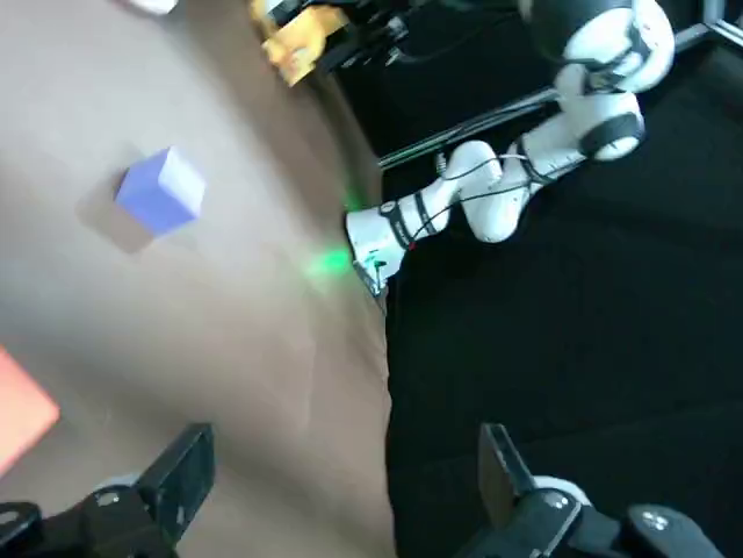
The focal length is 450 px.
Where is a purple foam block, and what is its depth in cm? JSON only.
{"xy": [160, 192], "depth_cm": 45.6}
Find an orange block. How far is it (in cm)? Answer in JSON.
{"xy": [29, 412], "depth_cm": 27.7}
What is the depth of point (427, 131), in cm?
165.1
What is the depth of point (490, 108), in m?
1.58
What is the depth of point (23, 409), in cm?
27.5
